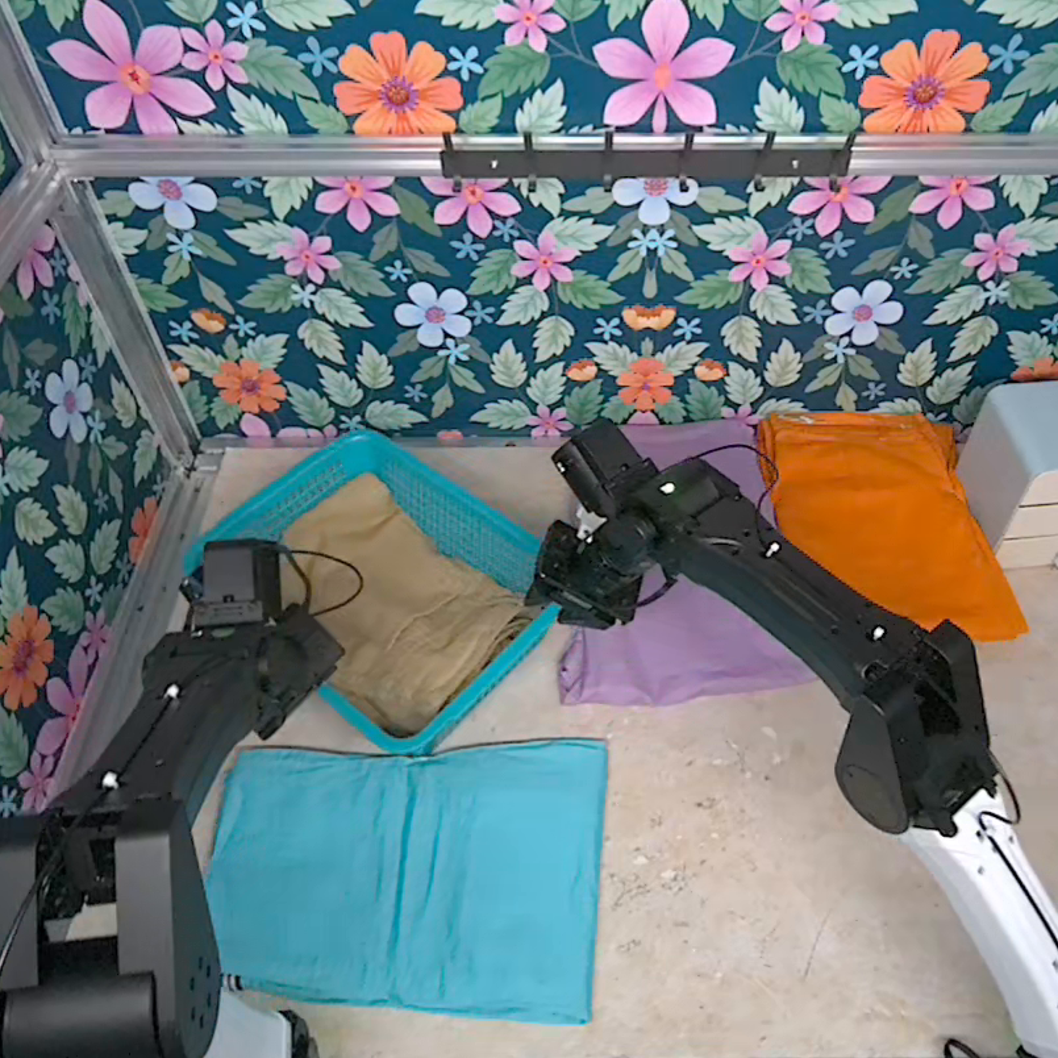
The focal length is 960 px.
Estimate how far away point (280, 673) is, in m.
0.679
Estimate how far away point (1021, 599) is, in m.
1.062
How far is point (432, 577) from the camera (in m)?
1.058
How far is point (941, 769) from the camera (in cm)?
64.2
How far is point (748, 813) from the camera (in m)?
0.925
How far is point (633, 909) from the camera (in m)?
0.868
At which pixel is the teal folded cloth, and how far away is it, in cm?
(465, 879), 86.2 cm
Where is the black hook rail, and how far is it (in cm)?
(608, 163), 94.0 cm
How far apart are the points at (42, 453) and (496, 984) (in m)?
0.690
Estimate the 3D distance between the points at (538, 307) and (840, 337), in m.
0.364
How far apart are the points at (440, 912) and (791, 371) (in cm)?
73.6
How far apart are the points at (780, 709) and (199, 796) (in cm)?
61.7
